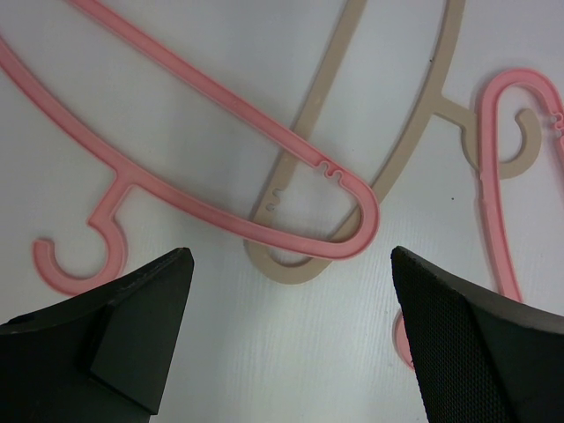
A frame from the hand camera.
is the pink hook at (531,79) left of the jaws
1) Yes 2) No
2

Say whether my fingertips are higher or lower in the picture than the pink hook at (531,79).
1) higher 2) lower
2

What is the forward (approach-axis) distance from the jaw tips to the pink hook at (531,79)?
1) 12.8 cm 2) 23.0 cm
2

